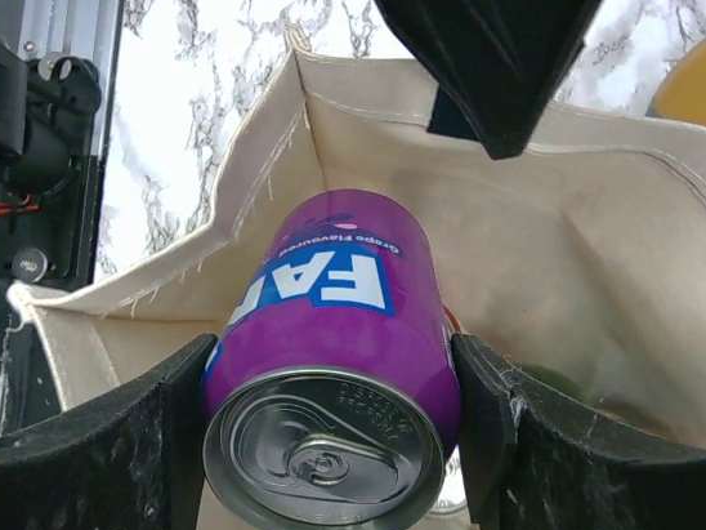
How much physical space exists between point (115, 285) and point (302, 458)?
113 millimetres

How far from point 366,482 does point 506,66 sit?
5.03 inches

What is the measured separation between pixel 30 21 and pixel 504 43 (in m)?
0.501

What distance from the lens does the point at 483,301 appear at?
1.136 feet

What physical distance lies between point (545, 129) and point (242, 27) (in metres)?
0.367

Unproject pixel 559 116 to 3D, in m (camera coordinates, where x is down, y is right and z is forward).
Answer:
(-0.053, 0.074, 0.181)

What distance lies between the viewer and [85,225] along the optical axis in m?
0.438

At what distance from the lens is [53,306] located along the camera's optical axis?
0.578 ft

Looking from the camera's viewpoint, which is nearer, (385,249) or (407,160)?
(385,249)

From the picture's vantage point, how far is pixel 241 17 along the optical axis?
0.468m

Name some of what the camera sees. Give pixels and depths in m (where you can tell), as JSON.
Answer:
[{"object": "canvas bag", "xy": [666, 227]}, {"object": "purple can", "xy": [325, 357], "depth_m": 0.103}]

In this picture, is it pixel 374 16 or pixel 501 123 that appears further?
pixel 374 16

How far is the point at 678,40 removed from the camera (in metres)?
0.440

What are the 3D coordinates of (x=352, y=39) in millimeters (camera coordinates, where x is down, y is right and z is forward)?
(-201, 0, 457)

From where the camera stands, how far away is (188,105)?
0.455 meters

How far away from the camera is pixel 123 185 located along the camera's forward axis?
1.457 ft

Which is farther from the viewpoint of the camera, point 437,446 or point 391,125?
point 391,125

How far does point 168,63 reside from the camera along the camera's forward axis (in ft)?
1.521
